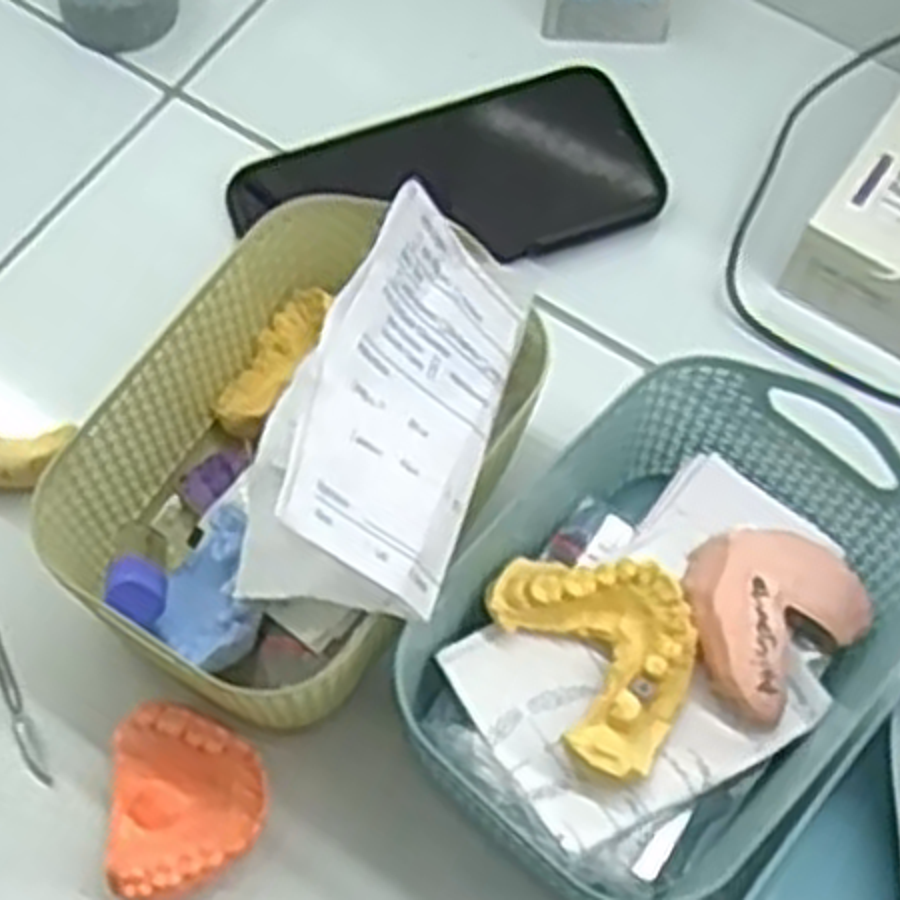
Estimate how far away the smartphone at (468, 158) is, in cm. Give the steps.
Opposite edges: (234, 234), (632, 114)
Actual span across the line of sight ≈ 17.2 cm
Apparent span = √((632 - 234)² + (234 - 114)²) = 416 px
Focal length ≈ 1360 px
Distance from the camera = focal length × actual span / apparent span = 1360 × 17.2 / 416 = 56.2 cm
